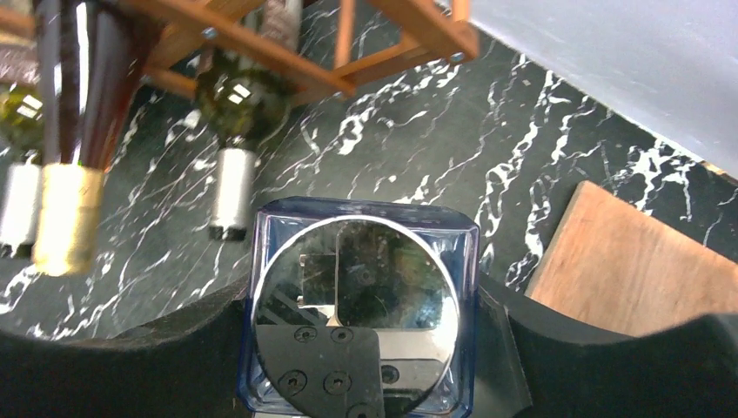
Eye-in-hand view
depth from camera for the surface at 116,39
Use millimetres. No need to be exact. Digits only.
226

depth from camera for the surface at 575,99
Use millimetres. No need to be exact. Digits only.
405

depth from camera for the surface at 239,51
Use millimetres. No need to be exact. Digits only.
248

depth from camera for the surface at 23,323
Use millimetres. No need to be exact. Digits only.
346

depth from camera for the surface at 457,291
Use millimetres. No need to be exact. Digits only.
99

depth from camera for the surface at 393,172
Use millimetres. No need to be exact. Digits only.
384

